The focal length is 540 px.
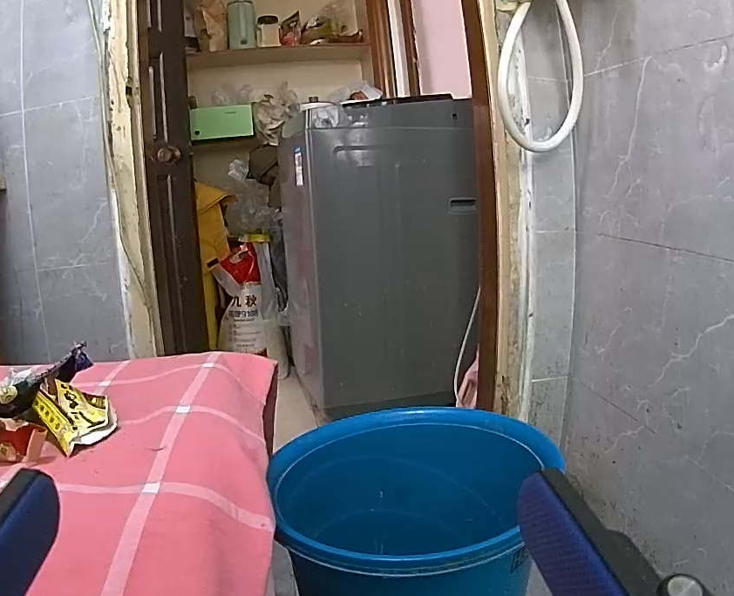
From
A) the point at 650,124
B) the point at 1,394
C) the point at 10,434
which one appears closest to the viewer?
the point at 10,434

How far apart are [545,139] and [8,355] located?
1081 mm

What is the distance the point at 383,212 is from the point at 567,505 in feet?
4.029

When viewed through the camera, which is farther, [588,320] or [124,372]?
[588,320]

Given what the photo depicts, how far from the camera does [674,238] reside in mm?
704

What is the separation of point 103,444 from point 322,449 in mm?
239

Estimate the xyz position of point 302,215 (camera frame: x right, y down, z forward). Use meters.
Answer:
(-0.162, -0.213, 1.360)

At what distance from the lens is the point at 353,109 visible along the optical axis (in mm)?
1231

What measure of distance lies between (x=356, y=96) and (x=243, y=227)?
2.469 feet

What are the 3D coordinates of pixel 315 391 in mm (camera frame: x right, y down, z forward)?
(-141, 258, 1455)

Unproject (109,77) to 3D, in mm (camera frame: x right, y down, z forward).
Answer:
(-426, -386, 784)

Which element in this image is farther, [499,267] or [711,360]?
[499,267]

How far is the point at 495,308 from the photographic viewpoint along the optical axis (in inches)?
41.53

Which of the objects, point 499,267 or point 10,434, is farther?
point 499,267

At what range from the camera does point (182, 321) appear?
1.672 metres

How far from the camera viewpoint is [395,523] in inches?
22.04

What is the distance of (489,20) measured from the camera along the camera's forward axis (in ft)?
2.998

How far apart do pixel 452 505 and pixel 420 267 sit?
2.809 feet

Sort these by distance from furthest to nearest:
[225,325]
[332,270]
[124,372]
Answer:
[225,325]
[332,270]
[124,372]

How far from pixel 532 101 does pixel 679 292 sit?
444mm

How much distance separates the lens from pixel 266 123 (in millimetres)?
1931

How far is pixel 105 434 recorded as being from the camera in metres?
0.332

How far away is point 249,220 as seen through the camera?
6.090ft
